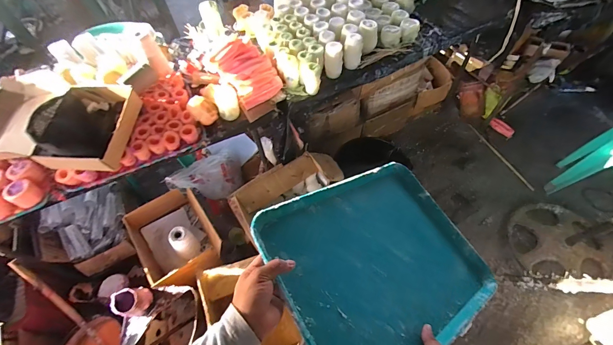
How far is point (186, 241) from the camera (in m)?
1.199
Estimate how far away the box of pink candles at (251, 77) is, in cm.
103.8
